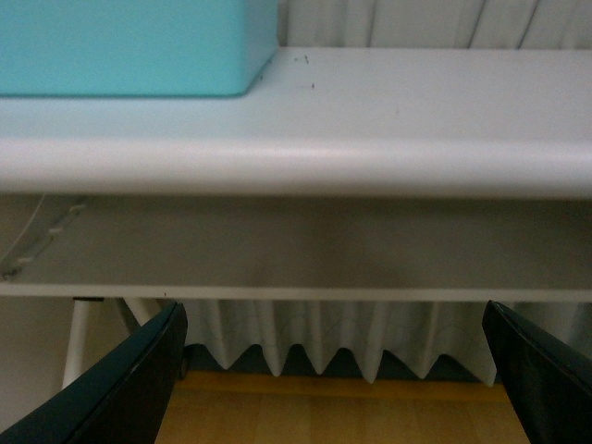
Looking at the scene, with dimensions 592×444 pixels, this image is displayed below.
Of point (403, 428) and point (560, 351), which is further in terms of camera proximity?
point (403, 428)

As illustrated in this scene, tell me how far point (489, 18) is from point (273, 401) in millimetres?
818

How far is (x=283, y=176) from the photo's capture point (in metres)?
0.187

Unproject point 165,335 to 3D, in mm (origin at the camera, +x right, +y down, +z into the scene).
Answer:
(-30, 25, 85)

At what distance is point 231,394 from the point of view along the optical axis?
84.4cm

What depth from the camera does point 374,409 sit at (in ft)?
2.702

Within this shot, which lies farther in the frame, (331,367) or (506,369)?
(331,367)

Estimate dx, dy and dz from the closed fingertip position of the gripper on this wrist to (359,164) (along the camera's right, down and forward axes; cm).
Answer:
(2.4, -5.4, 8.7)

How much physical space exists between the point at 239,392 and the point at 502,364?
0.851 metres

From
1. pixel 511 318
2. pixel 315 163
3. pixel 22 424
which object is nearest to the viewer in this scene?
pixel 22 424

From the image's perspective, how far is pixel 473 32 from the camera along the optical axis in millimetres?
495

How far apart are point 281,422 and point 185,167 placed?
0.772 m

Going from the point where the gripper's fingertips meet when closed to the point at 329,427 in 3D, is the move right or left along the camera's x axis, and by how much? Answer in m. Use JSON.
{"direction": "right", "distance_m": 0.065}

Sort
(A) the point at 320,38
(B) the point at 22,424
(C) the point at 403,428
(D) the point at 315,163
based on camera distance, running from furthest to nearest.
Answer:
1. (C) the point at 403,428
2. (A) the point at 320,38
3. (D) the point at 315,163
4. (B) the point at 22,424

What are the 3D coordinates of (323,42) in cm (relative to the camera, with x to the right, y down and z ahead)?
(3.8, -25.3, 50.1)

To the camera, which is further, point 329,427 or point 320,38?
point 329,427

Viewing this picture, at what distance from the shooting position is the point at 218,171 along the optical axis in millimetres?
186

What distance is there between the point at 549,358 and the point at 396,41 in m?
0.543

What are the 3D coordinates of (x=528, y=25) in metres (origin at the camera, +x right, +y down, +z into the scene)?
(0.314, -0.272, 0.493)

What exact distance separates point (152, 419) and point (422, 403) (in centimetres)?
88.4

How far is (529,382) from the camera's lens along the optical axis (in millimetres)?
82

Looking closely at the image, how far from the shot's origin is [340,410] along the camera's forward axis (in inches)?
32.41

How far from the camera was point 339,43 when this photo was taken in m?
0.503

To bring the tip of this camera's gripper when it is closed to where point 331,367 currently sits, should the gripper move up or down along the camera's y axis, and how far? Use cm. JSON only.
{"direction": "down", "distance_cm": 31.3}

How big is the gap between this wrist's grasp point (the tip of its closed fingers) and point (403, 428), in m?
0.837

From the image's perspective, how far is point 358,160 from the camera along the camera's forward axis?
7.45 inches

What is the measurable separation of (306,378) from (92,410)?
0.867 meters
